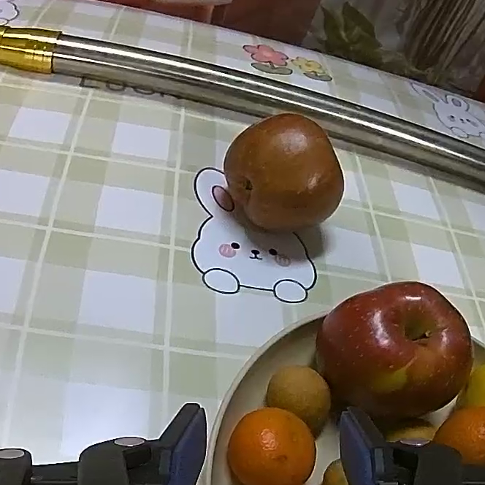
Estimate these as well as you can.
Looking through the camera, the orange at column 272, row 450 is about 20 centimeters away.
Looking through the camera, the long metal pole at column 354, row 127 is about 39 centimeters away.
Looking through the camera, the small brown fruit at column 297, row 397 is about 22 centimeters away.
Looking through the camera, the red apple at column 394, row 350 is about 22 centimeters away.
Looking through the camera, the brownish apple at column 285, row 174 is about 28 centimeters away.
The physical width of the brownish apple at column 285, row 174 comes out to 6 centimeters.
